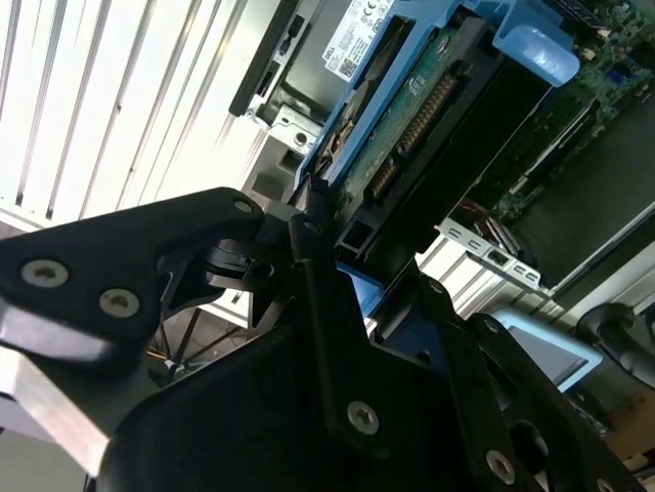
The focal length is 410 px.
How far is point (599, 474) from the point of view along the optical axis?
80 millimetres

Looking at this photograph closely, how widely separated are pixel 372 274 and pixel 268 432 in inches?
2.87

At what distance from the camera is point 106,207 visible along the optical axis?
0.54m

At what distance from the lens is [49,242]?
0.235 feet

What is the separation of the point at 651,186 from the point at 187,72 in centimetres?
46.8

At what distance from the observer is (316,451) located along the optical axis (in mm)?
62

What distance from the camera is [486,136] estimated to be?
0.11 metres

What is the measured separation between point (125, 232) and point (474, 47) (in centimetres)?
9.4

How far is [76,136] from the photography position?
0.49 metres

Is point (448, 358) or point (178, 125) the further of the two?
point (178, 125)

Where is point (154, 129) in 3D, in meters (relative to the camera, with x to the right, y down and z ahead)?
(-0.205, -0.137, 0.484)

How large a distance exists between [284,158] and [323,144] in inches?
10.58

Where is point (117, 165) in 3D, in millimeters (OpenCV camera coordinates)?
(-263, -99, 509)

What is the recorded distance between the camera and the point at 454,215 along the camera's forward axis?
0.35m

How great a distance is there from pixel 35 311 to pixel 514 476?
0.267 feet

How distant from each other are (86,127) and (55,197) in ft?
0.39

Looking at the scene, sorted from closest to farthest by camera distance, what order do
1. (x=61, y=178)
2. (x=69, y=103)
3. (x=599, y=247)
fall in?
(x=599, y=247) < (x=69, y=103) < (x=61, y=178)

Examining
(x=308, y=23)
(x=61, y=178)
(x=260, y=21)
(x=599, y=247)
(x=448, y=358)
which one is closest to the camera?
(x=448, y=358)

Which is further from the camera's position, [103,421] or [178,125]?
[178,125]

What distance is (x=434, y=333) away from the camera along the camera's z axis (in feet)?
0.32

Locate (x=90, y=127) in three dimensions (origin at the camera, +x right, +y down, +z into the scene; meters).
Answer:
(-0.282, -0.140, 0.484)

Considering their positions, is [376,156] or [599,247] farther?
[599,247]

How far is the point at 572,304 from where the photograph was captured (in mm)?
385
